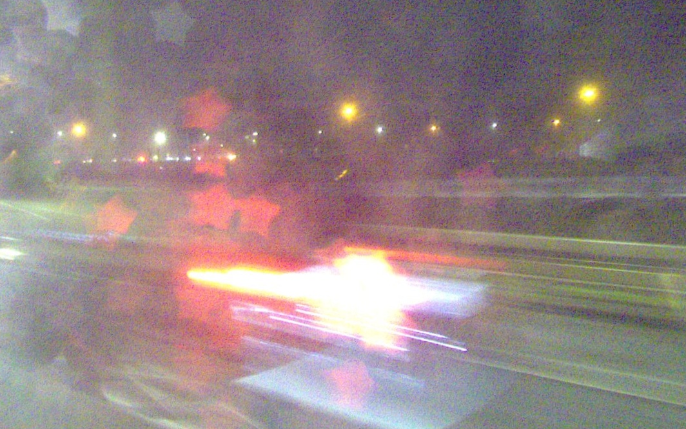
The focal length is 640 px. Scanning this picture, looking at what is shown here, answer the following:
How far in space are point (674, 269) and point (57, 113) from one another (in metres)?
25.6

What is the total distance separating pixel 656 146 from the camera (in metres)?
11.3

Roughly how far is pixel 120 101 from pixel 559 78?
337 inches

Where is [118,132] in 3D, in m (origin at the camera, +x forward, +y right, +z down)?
(9.83, -3.58, -1.25)

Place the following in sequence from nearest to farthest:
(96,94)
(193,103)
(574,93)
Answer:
(96,94), (574,93), (193,103)

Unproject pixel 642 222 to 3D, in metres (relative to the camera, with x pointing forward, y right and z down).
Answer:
(11.82, 5.00, 0.09)

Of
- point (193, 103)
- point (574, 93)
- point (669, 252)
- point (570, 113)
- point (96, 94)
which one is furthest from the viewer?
point (193, 103)

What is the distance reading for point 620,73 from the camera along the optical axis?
10.7 meters

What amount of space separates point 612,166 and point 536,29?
3.07 m

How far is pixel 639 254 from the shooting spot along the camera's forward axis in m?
4.95

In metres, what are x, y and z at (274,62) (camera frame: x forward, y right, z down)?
(21.51, -2.38, -5.03)

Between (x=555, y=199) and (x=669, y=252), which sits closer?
(x=669, y=252)

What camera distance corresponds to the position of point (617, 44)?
11.0m

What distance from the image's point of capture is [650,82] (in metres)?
11.3

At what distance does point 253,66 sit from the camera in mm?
21161

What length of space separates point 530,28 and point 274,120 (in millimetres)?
10278

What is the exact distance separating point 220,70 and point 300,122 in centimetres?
323

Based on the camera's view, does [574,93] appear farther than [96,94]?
Yes

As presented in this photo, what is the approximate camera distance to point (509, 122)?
11.0 metres

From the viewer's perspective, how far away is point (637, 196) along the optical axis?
463 inches

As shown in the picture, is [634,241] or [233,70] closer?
[634,241]

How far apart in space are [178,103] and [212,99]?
1.13 meters

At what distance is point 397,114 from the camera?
11264 millimetres
